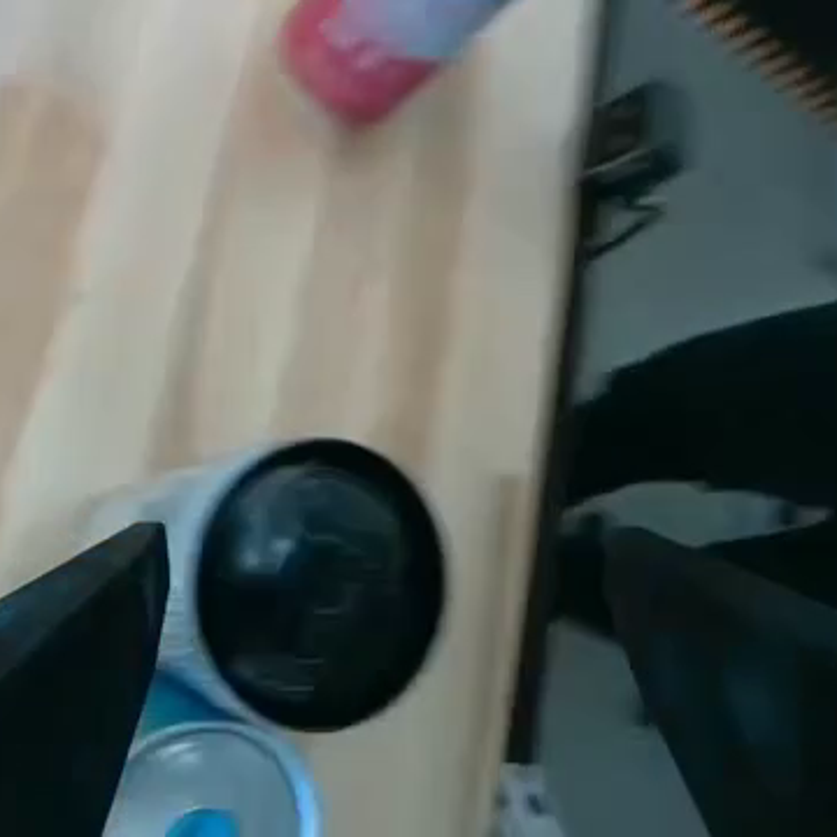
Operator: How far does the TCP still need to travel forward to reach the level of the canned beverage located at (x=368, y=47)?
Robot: 23.8 cm
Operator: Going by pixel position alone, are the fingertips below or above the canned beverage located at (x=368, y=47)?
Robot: below
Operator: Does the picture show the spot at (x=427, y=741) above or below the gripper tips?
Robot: below
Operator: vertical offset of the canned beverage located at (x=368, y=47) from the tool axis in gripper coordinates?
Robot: up 9.6 cm
